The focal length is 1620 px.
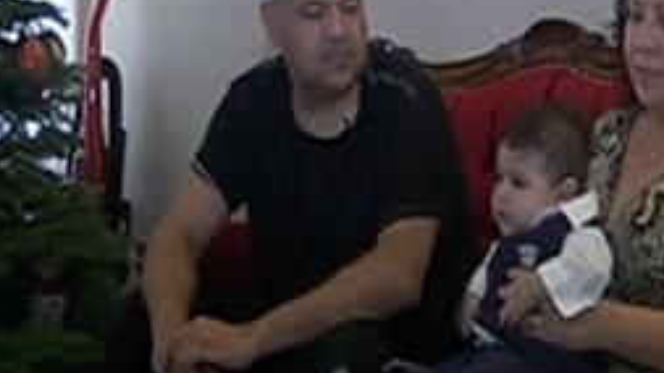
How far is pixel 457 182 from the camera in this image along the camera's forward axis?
283 cm

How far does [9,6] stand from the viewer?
3.32 meters

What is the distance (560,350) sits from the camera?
236cm

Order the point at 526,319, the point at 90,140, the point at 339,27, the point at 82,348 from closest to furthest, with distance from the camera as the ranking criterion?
the point at 526,319
the point at 339,27
the point at 82,348
the point at 90,140

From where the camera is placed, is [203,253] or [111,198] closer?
[203,253]

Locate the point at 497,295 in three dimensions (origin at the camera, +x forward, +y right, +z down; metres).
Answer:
(2.42, 0.25, 0.16)

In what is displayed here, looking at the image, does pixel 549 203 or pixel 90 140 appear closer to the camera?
pixel 549 203

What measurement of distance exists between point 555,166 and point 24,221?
4.21 feet

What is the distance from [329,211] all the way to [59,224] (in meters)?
0.74

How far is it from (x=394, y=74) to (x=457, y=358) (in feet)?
2.09

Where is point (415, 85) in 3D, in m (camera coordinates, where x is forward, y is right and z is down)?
(2.86, 0.15, -0.18)

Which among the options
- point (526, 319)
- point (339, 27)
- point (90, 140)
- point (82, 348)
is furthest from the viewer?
point (90, 140)

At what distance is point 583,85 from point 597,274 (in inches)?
32.5

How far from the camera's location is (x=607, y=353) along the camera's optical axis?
233cm

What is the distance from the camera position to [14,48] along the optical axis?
3.33 m

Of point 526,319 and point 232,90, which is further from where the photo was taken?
point 232,90

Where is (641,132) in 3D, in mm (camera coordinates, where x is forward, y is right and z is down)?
(2527, 487, -85)

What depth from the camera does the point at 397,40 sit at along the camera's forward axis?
386 centimetres

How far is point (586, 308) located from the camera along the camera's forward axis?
2298 mm

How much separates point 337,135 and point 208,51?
1.59 m

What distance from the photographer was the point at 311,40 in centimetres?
282

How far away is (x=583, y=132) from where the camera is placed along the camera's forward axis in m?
2.57

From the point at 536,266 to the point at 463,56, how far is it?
4.58 ft
